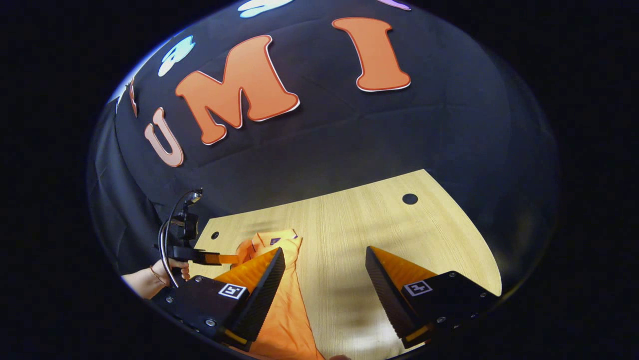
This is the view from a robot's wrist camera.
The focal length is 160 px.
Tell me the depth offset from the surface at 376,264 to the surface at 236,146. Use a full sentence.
The distance from the camera to the surface at 236,146 exceeds that to the surface at 376,264 by 0.33 meters.
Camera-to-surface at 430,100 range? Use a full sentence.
From the viewpoint of this photo, the surface at 430,100 is 0.33 meters away.
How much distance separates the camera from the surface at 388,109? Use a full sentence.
The range from the camera to the surface at 388,109 is 0.37 meters.
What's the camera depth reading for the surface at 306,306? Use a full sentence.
The camera is separated from the surface at 306,306 by 0.26 meters.
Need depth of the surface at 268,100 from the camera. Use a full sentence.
In this image, the depth of the surface at 268,100 is roughly 0.34 meters.
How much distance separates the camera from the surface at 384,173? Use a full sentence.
Relative to the camera, the surface at 384,173 sits at a depth of 0.55 meters.
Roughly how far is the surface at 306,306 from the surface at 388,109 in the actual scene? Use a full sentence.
The distance of the surface at 306,306 from the surface at 388,109 is about 0.59 meters.
